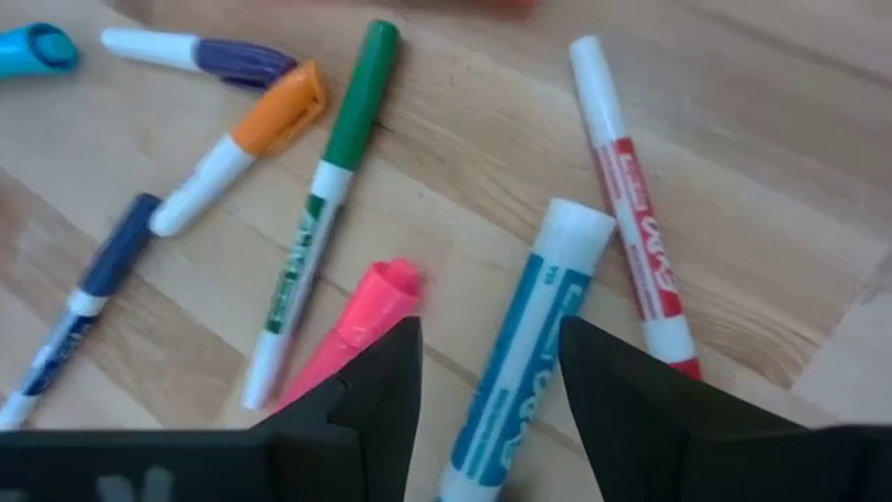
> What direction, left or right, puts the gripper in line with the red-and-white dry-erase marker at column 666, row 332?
Right!
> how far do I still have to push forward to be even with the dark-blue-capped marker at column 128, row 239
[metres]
The dark-blue-capped marker at column 128, row 239 is 0.066 m ahead.
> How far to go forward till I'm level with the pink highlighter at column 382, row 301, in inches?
Close to 1.0 in.
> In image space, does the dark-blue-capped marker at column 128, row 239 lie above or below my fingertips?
The dark-blue-capped marker at column 128, row 239 appears above the fingertips in the picture.
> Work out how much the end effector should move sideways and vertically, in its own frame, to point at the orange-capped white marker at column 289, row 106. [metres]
You'd move 0.063 m to the left and 0.048 m up.
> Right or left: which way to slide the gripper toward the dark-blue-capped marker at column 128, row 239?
Left, judging by the image.
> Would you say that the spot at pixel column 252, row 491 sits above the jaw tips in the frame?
No.
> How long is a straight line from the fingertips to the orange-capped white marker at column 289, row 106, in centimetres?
The orange-capped white marker at column 289, row 106 is 10.0 cm away.
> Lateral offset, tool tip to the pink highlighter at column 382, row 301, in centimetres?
My estimate is 2.9 cm to the left.
